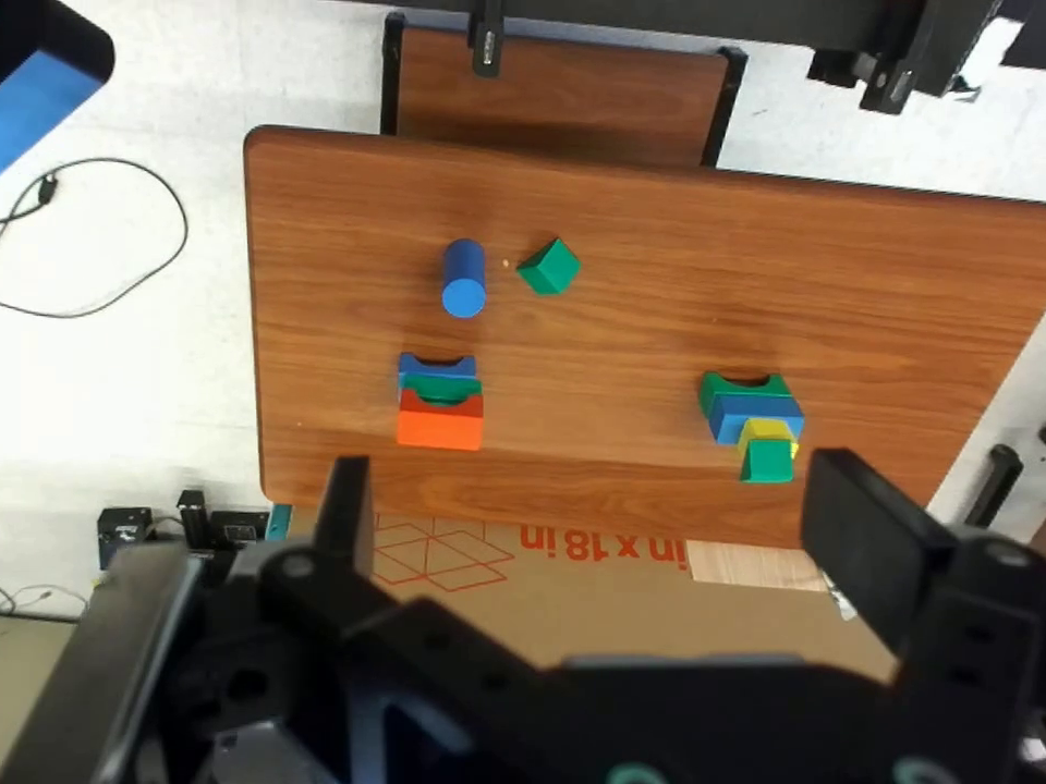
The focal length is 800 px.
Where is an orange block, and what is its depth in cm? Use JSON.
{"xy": [435, 426], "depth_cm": 61.5}
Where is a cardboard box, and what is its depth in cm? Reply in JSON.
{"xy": [570, 591], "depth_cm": 70.6}
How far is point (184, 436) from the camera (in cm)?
170.4
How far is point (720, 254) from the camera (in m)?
0.578
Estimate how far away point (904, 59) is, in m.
0.502
